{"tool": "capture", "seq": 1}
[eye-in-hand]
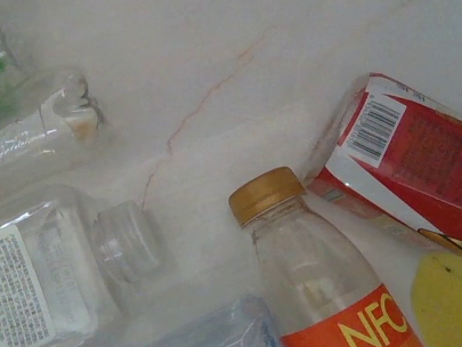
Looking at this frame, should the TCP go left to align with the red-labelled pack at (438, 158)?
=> Nope.
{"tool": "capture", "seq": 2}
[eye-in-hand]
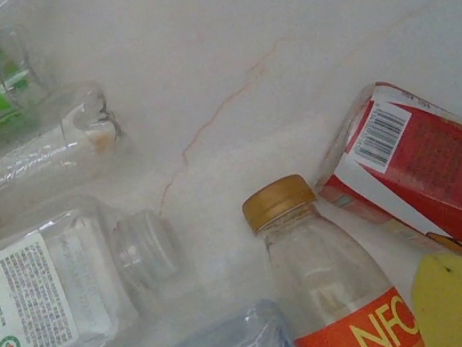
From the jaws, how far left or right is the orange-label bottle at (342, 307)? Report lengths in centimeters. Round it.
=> My estimate is 7 cm to the right.
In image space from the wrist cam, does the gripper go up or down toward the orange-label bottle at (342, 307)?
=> In the picture, down.
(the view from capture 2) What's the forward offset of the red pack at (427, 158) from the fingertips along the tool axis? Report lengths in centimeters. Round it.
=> 11 cm from the fingertips.
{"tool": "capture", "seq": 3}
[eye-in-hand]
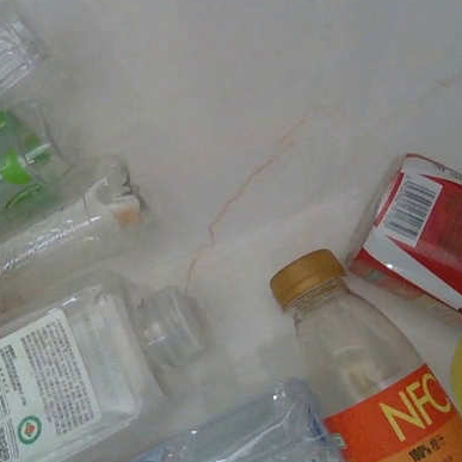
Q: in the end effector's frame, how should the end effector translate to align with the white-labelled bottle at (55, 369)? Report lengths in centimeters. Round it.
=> Shift it 8 cm to the left and 12 cm down.
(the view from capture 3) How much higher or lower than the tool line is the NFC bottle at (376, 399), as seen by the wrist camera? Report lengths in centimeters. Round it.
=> That's 11 cm down, gripper frame.
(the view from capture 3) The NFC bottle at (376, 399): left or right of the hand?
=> For the NFC bottle at (376, 399), it's right.
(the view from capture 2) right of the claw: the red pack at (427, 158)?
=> Yep.
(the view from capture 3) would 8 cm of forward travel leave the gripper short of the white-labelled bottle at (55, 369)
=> Yep.
